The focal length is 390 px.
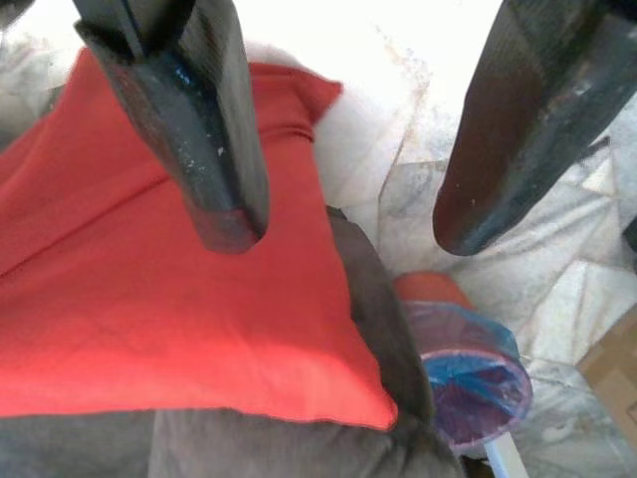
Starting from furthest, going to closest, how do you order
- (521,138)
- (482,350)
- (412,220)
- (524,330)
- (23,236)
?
(524,330), (412,220), (482,350), (23,236), (521,138)

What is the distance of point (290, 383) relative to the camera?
0.772ft

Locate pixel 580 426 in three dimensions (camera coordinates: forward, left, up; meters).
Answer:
(1.075, -0.720, -0.510)

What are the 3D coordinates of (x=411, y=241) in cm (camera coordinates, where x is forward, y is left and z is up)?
(79.1, -18.2, 0.3)

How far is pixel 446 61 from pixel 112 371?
0.618 meters

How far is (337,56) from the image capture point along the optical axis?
2.019 feet

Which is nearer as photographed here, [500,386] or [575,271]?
[500,386]

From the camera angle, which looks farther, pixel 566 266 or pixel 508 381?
pixel 566 266

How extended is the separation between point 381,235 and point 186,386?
60.9 centimetres

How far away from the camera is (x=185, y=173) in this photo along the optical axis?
64 mm

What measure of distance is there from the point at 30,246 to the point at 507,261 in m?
0.794

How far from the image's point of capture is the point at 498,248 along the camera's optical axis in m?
0.784

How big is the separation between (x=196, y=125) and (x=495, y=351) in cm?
63.4

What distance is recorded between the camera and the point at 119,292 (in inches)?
9.29

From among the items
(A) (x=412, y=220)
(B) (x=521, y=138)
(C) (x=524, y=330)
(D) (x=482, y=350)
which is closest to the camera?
(B) (x=521, y=138)

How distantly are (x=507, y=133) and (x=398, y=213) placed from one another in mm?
706

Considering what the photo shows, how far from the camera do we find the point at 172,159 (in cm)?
6.2

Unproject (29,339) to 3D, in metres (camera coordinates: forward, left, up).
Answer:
(0.213, 0.160, -0.053)

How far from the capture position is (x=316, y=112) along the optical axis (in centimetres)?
55.2

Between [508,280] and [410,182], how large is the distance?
31.7 centimetres

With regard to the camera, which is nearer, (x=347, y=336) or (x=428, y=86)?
(x=347, y=336)

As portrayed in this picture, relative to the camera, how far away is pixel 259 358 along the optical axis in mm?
229

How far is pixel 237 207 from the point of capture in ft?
0.247
